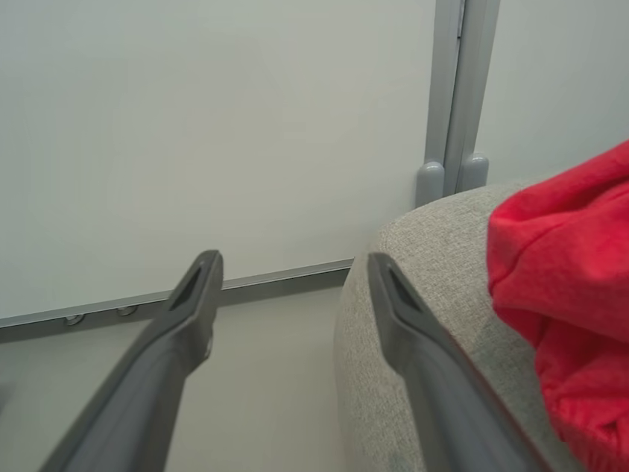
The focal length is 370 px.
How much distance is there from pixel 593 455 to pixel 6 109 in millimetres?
577

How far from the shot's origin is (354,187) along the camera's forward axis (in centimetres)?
54.2

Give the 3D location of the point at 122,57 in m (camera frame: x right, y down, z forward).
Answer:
(-0.218, -0.204, 0.391)

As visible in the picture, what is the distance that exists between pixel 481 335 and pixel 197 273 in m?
0.15

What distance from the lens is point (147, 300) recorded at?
602 mm

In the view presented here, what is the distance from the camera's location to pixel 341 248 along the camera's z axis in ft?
1.98

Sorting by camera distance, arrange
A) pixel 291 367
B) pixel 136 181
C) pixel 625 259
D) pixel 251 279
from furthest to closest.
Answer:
1. pixel 251 279
2. pixel 291 367
3. pixel 136 181
4. pixel 625 259

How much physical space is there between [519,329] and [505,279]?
2.2 centimetres

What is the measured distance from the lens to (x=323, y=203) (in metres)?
0.55

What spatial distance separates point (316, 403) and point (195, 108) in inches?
16.56

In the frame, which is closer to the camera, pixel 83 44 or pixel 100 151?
pixel 83 44

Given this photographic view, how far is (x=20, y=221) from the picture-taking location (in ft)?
1.57

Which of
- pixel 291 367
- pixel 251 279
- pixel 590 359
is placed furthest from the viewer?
pixel 251 279

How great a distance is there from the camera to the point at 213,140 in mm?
465

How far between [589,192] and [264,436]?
47.4 centimetres

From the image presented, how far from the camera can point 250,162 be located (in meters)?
0.49

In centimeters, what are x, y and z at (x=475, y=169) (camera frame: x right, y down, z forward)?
(23.4, -9.7, 54.7)

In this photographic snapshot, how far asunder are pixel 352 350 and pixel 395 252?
7.4 centimetres

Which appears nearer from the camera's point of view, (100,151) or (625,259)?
(625,259)

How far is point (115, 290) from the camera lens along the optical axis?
1.904ft

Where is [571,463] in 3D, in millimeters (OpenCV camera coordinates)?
(91, 80, 133)

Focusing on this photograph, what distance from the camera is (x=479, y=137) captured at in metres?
0.53

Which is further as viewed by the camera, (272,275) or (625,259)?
(272,275)
